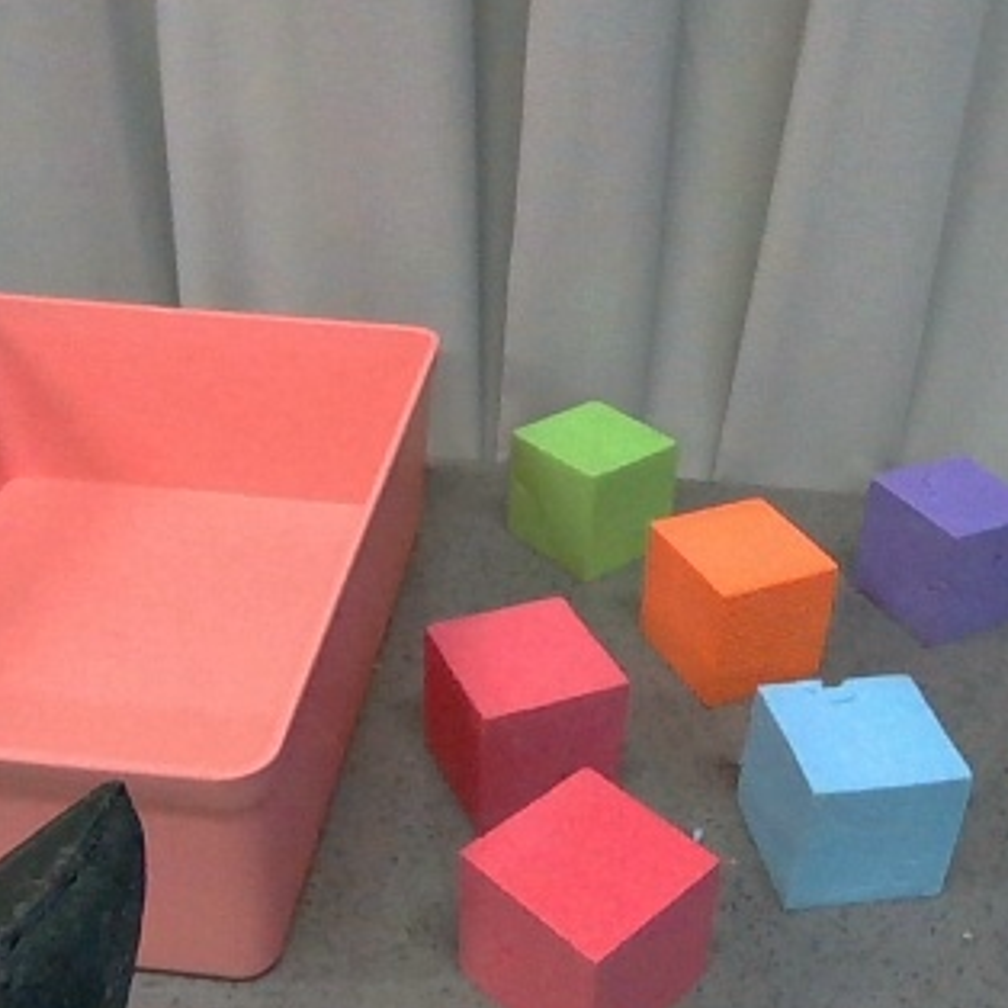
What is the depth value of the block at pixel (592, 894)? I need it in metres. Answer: I'd estimate 0.390 metres.
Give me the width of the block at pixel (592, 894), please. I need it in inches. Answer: The block at pixel (592, 894): about 3.4 inches.
